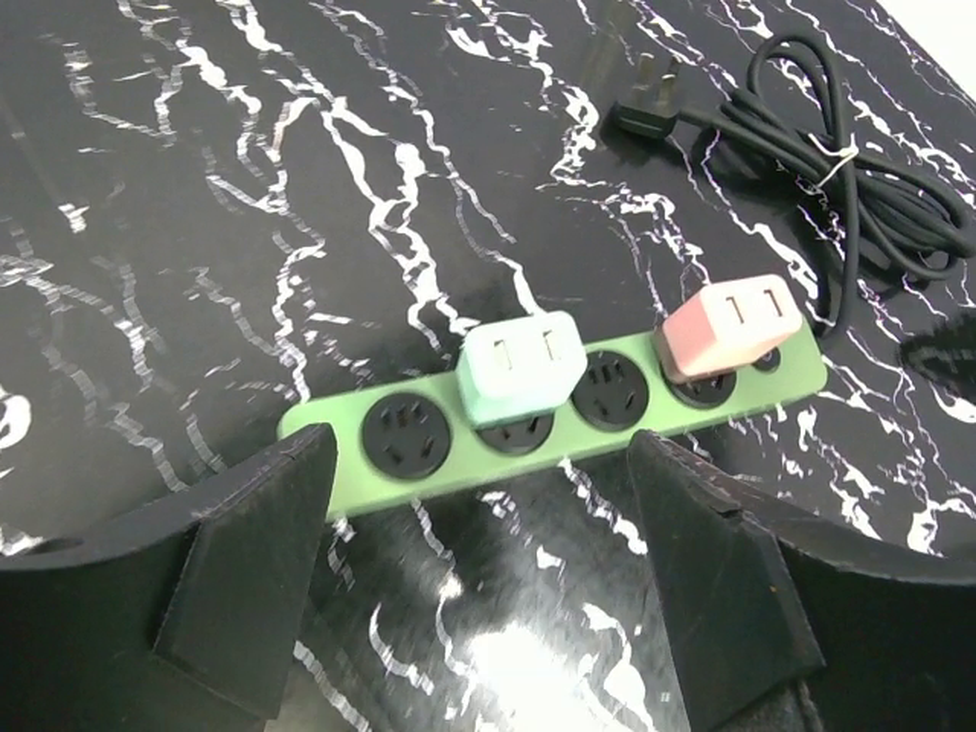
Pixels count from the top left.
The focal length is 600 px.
Q: To set a sponge in the same half of the image as the pink plug at (737,319), should the robot put it in the left or right half? Format: JSON
A: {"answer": "right"}
Q: If the pale mint plug at (523,365) were exchanged with the pink plug at (737,319), would the pale mint plug at (523,365) have to travel leftward in the camera's view? Format: JSON
A: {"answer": "no"}
Q: Camera's-eye view: which sideways move, right or left, would risk hitting the long green power strip at (363,488)? Format: JSON
A: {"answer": "left"}
Q: If a cloth were dragged sideways across the view toward the right, which would be the final one it met, the pale mint plug at (523,365) or the long green power strip at (363,488)? Format: JSON
A: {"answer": "the pale mint plug"}
